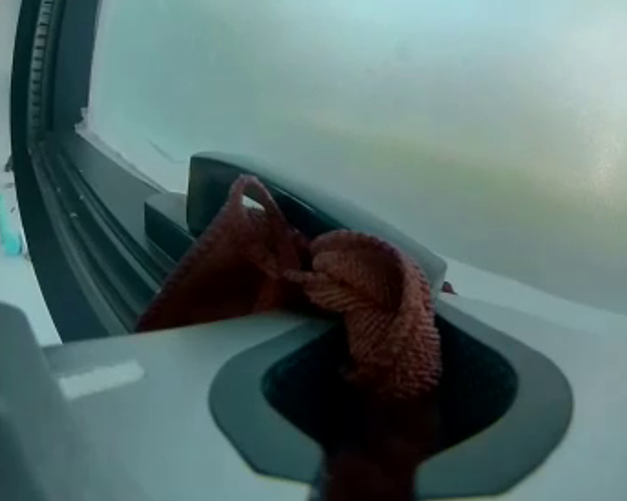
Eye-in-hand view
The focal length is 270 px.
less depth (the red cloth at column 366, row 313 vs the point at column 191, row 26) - the red cloth at column 366, row 313
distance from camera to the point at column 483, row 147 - 8 cm
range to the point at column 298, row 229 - 9 cm
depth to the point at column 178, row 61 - 17 cm
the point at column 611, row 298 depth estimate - 8 cm
